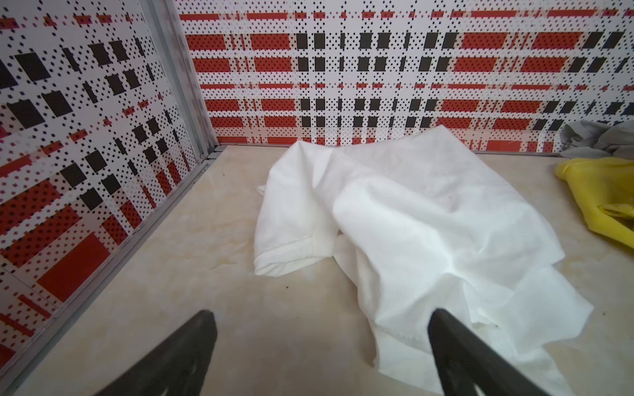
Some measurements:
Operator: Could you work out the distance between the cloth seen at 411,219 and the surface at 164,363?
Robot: approx. 16.3 centimeters
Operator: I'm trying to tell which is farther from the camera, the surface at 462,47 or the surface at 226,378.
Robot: the surface at 462,47
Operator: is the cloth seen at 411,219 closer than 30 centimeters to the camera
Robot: yes
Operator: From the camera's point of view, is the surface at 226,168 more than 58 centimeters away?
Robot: no
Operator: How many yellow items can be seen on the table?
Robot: There is one yellow item on the table.
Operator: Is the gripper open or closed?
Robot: The gripper is open.
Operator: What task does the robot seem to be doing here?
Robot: Handling or folding laundry
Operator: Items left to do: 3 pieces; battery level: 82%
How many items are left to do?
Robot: There are 3 pieces left to do.
